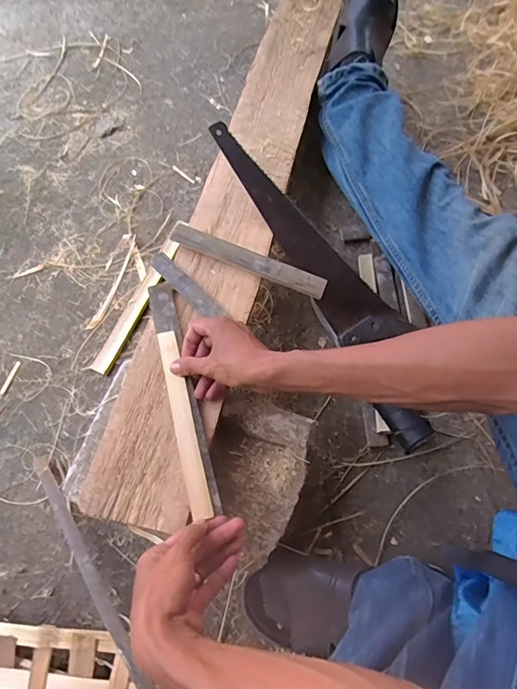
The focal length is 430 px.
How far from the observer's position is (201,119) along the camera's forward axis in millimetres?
857

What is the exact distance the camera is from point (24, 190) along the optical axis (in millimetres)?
813

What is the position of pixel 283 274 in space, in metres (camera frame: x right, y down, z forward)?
(0.034, -0.096, 0.590)

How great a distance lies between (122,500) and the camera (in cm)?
47.3

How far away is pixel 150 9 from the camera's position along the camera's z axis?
0.951 metres

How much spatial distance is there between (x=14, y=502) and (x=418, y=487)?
585 millimetres

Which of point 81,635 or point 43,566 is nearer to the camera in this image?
point 81,635

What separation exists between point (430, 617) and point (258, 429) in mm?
269

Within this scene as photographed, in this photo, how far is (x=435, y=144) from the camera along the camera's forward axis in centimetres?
81.2

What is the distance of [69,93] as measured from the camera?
881 mm

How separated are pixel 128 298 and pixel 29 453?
0.937ft

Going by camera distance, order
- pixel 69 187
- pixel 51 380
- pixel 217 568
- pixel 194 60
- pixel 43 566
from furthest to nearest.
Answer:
pixel 194 60
pixel 69 187
pixel 51 380
pixel 43 566
pixel 217 568

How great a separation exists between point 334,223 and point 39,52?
750mm

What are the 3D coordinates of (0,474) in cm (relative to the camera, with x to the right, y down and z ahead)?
(-38.3, 19.4, 63.7)

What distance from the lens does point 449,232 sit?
0.564m

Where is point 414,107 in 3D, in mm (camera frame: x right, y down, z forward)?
(307, -467, 843)

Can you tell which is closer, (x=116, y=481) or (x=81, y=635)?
(x=116, y=481)

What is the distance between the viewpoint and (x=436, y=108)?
2.753ft

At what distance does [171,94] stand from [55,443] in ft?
2.334

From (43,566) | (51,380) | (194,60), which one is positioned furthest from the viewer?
(194,60)

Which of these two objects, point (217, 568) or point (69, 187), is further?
point (69, 187)

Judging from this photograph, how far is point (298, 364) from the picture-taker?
411 mm

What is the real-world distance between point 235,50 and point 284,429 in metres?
0.811
